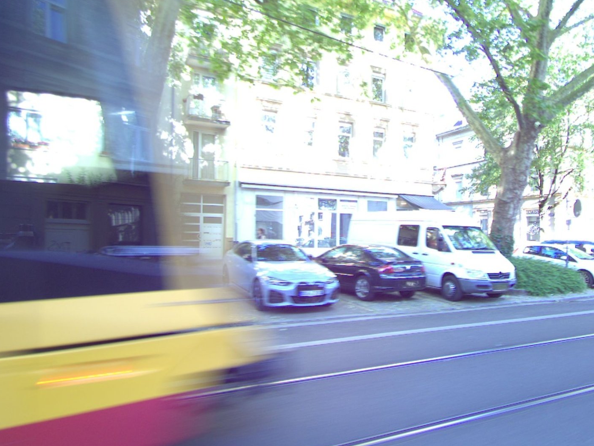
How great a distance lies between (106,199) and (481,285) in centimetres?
1063

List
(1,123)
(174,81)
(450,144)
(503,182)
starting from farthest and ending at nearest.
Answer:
(450,144), (503,182), (174,81), (1,123)

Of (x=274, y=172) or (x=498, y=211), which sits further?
(x=498, y=211)

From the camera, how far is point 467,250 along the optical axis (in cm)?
1118

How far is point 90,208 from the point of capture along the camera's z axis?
190cm

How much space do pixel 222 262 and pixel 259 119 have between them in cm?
88

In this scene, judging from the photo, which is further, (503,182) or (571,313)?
(503,182)

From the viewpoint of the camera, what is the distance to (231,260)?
2.25 meters

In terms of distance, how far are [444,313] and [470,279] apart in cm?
231

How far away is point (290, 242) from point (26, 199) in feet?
4.37

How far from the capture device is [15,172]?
5.83 feet

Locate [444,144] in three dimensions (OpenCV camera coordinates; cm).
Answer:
(1590, -804, 4450)

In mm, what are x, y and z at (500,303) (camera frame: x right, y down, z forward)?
(5186, 1963, 10382)

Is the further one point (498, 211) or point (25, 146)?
point (498, 211)

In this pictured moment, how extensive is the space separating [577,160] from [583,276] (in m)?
14.1

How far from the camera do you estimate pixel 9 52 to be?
177 cm

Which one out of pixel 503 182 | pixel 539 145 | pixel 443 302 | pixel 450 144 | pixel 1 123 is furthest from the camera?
pixel 450 144

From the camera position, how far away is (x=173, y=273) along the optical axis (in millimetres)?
2203

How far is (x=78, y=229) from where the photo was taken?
1.90 meters

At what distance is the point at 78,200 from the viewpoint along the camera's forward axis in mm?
1908

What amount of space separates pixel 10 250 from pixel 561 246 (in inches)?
699

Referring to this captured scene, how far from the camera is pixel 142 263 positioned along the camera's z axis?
6.52 ft

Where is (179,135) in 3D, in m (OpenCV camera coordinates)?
(-0.58, -0.42, 2.12)
